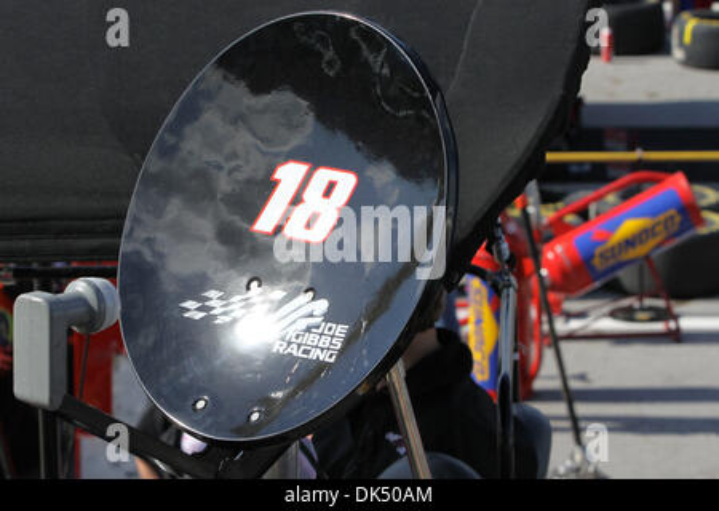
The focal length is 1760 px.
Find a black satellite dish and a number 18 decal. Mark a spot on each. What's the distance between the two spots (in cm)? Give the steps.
Black satellite dish: at (243, 221), depth ≈ 219.3 cm
Number 18 decal: at (312, 202), depth ≈ 209.7 cm
Difference in the image plane ≈ 9.1 cm
Depth difference = 219.3 − 209.7 = 9.6 cm
Straight-line distance = √(difference in the image plane² + depth difference²) = √(9.1² + 9.6²) = 13.2 cm
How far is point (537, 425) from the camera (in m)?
3.170
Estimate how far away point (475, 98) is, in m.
2.407
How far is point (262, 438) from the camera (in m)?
1.995
